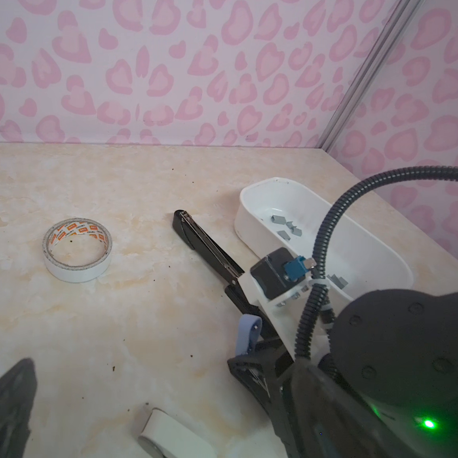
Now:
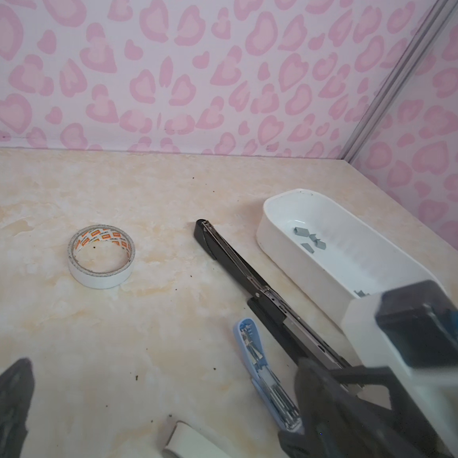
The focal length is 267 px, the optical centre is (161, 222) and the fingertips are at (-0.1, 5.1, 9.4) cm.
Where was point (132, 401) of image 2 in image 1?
[109, 391]
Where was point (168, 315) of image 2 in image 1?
[146, 306]
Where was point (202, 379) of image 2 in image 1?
[179, 366]
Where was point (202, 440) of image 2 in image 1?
[177, 426]
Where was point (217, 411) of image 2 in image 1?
[193, 396]
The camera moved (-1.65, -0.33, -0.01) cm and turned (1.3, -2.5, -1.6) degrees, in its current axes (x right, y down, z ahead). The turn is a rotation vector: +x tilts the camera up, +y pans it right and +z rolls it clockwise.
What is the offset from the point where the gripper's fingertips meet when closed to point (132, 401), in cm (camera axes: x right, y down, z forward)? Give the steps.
Match in image 1: (109, 391)
Lens distortion: small
With the camera's turn undone = (109, 391) rotated by (-1.3, 2.5, 1.6) degrees = (116, 397)
Parallax in x = 116 - 132 = -16 px
Pixels from centre = 116 - 161 = -45 px
Depth = (focal length * move right - pixels from centre * move ahead) / parallax = (267 * (-1.65) - (-45) * (-0.01)) / (-16) = (-440.55 - 0.45) / (-16) = -441 / (-16) = 27.6 cm
Right of the camera: about -2.9 cm
Down from the camera: about 17.3 cm
Offset = (right, down, depth) - fingertips = (-2.9, 17.3, 27.6) - (-0.1, 5.1, 9.4) = (-2.8, 12.2, 18.2) cm
Between the fingers? no
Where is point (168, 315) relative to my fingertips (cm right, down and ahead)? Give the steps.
Match in image 1: (146, 306)
Lens distortion: small
With the camera's turn undone = (146, 306) rotated by (-1.3, 2.5, 1.6) degrees = (155, 312)
Parallax in x = 155 - 168 = -13 px
Pixels from centre = 155 - 161 = -6 px
Depth = (focal length * move right - pixels from centre * move ahead) / parallax = (267 * (-1.65) - (-6) * (-0.01)) / (-13) = (-440.55 - 0.06) / (-13) = -440.61 / (-13) = 33.9 cm
Right of the camera: about 0.9 cm
Down from the camera: about 11.1 cm
Offset = (right, down, depth) - fingertips = (0.9, 11.1, 33.9) - (-0.1, 5.1, 9.4) = (1.0, 6.0, 24.5) cm
Between the fingers? no
